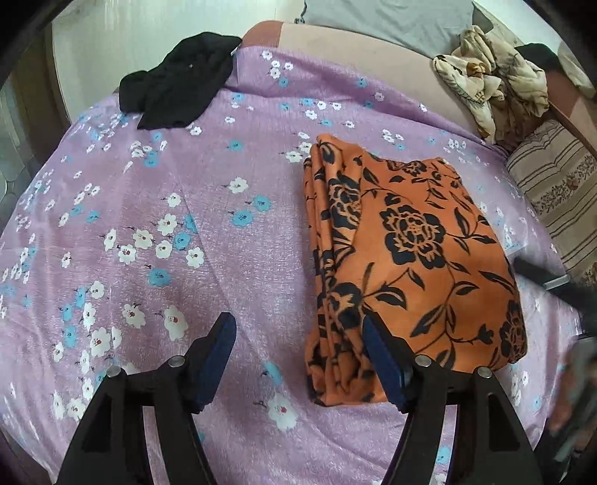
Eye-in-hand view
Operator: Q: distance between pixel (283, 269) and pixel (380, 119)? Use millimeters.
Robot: around 363 millimeters
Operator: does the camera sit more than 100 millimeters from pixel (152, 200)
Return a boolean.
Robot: true
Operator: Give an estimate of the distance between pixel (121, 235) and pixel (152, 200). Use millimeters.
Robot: around 56 millimeters
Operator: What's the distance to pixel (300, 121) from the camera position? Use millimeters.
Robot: around 328 millimeters
